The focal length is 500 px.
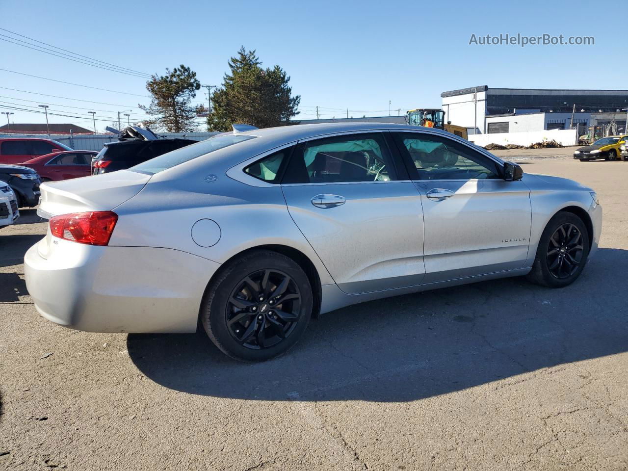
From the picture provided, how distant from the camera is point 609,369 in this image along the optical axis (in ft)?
10.8

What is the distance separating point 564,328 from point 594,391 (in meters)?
1.03

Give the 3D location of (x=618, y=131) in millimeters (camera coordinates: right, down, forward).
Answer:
(41482, -14206, 68562)

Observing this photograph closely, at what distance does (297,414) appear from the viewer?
284 centimetres

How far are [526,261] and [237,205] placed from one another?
287cm

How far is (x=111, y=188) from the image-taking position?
3201mm

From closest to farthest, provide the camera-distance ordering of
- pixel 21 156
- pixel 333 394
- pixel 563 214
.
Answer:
pixel 333 394 < pixel 563 214 < pixel 21 156

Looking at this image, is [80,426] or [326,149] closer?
[80,426]

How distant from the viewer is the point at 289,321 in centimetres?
351

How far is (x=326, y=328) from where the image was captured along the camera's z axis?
4.10m

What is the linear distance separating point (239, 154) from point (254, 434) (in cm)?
185

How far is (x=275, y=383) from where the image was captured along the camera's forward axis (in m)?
3.19

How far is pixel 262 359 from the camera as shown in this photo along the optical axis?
345cm

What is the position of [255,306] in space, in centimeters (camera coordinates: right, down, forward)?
(-39, 48, 338)

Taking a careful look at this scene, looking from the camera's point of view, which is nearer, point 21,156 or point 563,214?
point 563,214

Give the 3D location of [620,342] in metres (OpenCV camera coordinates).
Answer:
(2.26, 0.79, 3.71)

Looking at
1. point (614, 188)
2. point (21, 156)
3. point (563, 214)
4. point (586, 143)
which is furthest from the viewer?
point (586, 143)

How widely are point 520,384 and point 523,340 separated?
0.75 m

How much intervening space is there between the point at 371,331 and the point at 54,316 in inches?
89.1

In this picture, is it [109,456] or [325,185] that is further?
[325,185]

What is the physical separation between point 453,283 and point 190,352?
2.24 meters

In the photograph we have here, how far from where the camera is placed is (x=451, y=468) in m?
2.34

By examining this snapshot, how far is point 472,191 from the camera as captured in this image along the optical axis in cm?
427
